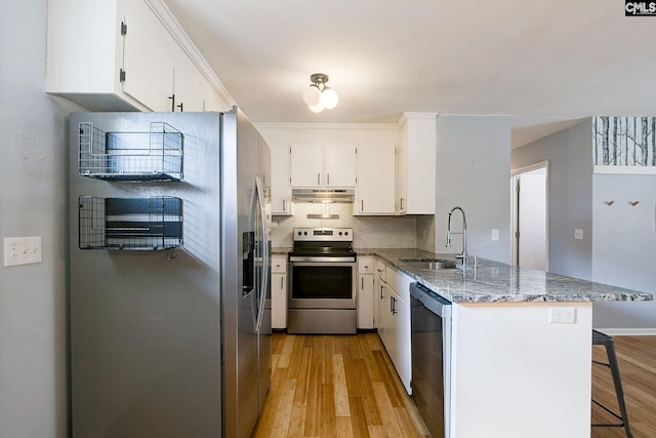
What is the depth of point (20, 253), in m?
1.26
